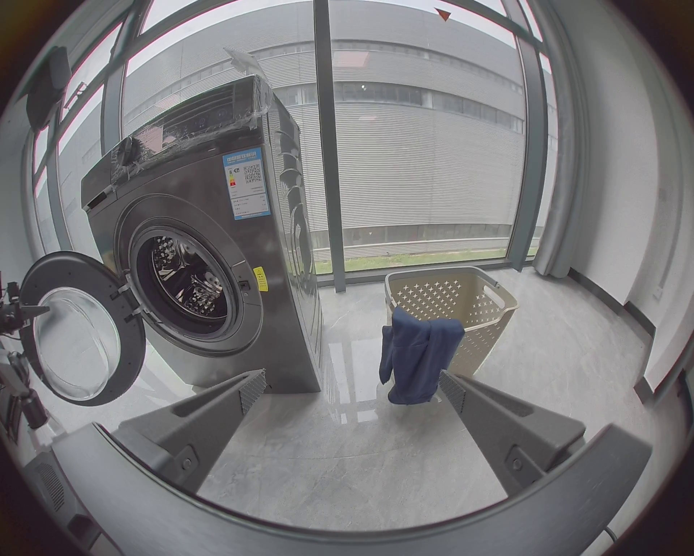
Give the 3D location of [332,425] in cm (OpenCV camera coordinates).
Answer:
(-4.9, 46.8, 49.5)

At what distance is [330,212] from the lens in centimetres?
90.6

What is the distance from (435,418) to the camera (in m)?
0.481

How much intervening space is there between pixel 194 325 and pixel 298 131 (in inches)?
27.16

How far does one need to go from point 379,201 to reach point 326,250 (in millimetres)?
434

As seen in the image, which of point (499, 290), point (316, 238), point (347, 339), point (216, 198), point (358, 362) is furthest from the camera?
point (316, 238)

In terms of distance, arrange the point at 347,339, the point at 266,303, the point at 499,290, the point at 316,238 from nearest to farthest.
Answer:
the point at 266,303, the point at 499,290, the point at 347,339, the point at 316,238

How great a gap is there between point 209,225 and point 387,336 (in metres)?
0.473

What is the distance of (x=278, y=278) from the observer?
349 mm

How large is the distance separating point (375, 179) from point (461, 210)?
2.107 feet

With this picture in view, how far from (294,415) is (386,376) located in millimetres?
337

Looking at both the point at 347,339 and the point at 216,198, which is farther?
the point at 347,339

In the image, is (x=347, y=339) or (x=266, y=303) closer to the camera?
(x=266, y=303)

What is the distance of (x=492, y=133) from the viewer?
2.775 ft

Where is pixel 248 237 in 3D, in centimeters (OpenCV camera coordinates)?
(-17.4, -6.9, 30.3)

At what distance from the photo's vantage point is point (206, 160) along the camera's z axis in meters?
0.227

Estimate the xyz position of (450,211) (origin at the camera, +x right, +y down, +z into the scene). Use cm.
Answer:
(68.3, -43.6, 111.8)

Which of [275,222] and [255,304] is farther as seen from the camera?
[255,304]

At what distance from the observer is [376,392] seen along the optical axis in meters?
0.589

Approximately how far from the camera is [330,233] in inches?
37.82

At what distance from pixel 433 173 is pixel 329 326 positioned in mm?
1057

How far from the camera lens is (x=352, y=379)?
64.3cm

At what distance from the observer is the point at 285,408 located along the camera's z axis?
1.784ft
